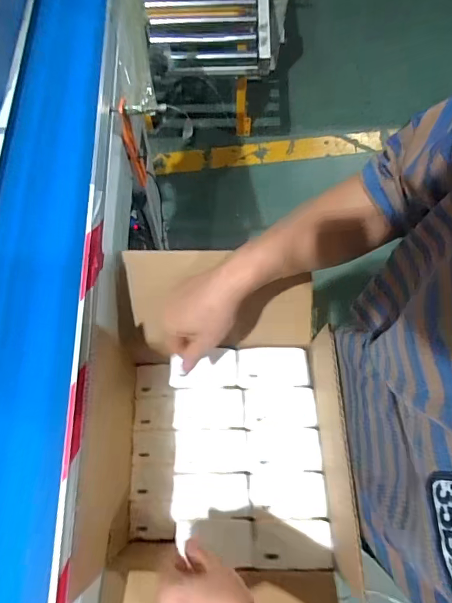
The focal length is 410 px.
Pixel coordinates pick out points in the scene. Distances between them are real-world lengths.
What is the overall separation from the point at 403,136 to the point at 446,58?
1691 mm

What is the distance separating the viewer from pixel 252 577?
479 mm

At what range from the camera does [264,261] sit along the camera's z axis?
397 mm

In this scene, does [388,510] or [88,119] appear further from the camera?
[88,119]

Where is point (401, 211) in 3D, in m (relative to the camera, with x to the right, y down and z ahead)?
(0.160, -0.083, 0.380)

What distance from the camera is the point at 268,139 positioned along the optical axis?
1.650 meters

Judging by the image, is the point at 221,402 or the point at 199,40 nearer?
the point at 221,402

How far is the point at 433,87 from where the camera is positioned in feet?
5.593

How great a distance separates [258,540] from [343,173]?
4.553 feet

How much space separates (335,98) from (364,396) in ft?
5.095

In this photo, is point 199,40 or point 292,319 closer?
point 292,319

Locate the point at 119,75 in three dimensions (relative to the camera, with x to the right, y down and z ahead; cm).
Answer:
(-16.0, -33.8, 59.5)

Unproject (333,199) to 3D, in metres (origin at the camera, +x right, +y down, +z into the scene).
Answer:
(0.103, -0.100, 0.398)

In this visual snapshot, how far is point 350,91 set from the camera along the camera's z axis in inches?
64.16

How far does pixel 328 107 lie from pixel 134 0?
122.6 centimetres

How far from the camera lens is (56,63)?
0.777m

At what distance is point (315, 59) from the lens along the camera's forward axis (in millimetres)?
1515

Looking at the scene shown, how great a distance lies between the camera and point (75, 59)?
0.792m

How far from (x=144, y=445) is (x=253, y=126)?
1.451 meters

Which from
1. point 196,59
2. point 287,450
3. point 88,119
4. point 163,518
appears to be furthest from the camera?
point 196,59

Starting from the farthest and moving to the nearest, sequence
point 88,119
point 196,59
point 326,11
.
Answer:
point 326,11
point 196,59
point 88,119

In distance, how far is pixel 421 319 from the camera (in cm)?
29.8

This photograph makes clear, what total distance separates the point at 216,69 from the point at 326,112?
0.728 meters
